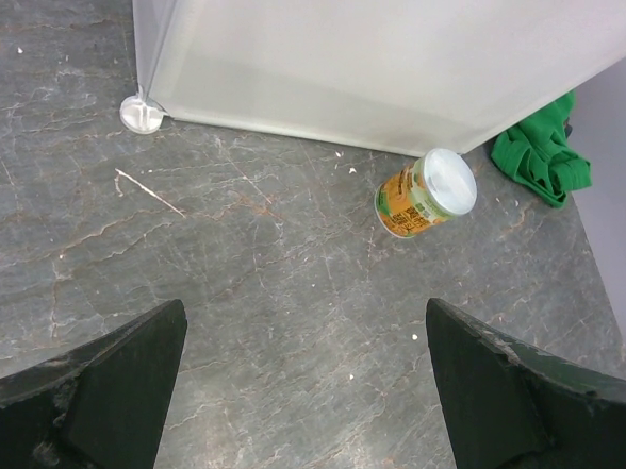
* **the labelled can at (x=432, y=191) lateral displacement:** 12.8 centimetres to the right.
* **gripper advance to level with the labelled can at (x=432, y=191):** 23.4 centimetres.
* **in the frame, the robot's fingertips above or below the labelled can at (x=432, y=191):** Below.
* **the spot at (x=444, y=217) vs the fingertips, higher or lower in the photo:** Higher.
